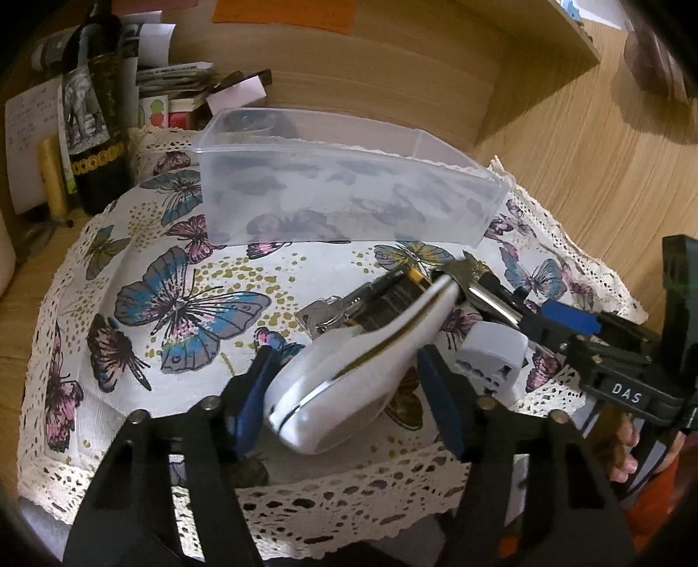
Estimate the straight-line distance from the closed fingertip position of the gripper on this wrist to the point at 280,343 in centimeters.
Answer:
3.6

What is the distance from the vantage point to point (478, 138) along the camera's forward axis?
1.509ft

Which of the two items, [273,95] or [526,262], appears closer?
[526,262]

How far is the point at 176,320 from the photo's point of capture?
0.412 feet

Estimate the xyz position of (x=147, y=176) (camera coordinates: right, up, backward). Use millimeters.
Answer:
(-230, 120, -224)

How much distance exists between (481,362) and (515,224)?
0.32 meters

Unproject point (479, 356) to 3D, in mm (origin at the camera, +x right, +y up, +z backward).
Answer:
(66, -37, -121)

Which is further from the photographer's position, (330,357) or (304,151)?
(304,151)

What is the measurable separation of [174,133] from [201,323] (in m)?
0.24

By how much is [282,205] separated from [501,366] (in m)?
0.16

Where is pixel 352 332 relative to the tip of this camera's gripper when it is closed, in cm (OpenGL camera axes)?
(0.1, 1.5, 2.8)

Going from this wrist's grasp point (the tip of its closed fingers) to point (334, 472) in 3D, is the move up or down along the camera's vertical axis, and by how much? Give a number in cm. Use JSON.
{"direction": "down", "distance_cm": 4.4}

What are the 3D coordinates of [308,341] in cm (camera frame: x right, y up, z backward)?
(-2.2, -3.1, -13.9)

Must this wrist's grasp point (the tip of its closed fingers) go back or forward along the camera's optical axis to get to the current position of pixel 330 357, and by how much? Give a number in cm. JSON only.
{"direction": "back", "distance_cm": 4.2}

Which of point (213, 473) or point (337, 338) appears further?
point (337, 338)

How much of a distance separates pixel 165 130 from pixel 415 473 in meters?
0.37

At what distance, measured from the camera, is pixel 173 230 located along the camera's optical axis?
173mm

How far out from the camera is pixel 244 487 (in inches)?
3.02

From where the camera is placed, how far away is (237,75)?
239 mm

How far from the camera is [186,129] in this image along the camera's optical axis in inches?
9.02

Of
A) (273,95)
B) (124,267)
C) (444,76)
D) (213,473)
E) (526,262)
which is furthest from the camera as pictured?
(444,76)

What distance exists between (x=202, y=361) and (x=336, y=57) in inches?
16.81

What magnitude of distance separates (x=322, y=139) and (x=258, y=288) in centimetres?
23.1

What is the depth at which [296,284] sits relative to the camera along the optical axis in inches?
6.52

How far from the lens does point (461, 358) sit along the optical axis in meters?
0.13

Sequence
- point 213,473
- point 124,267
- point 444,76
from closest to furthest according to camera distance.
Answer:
point 213,473 → point 124,267 → point 444,76

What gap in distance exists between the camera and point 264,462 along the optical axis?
8.8 centimetres
